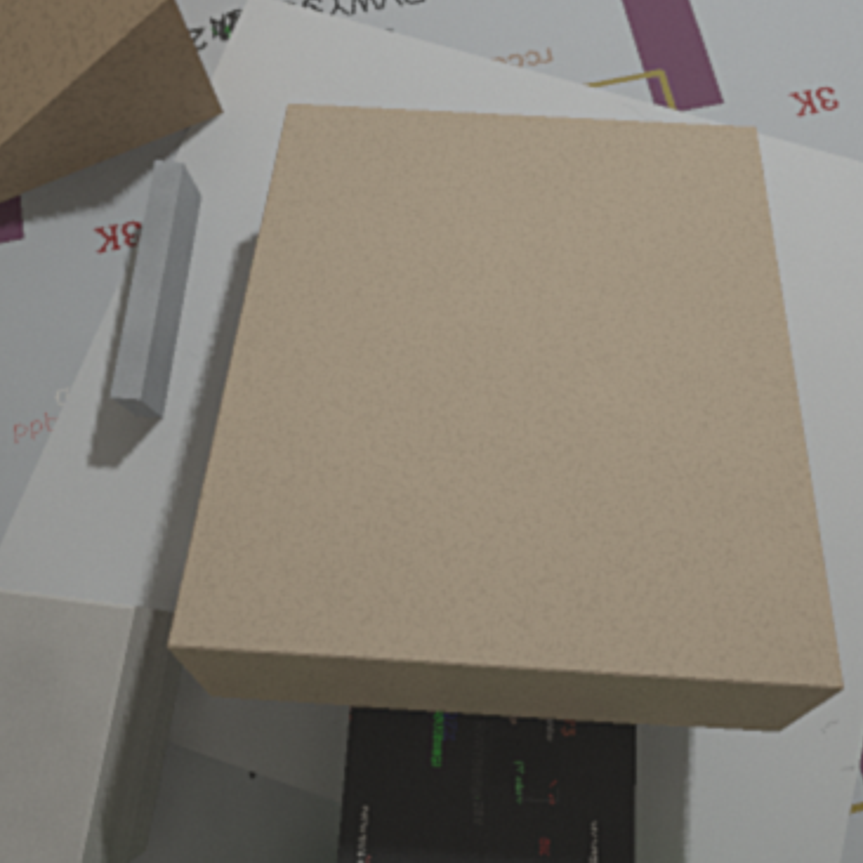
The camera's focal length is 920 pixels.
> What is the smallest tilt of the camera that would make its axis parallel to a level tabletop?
76 degrees
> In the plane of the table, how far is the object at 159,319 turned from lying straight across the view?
85 degrees
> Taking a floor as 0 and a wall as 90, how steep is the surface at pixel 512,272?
16 degrees
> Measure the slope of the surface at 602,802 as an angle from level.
0 degrees
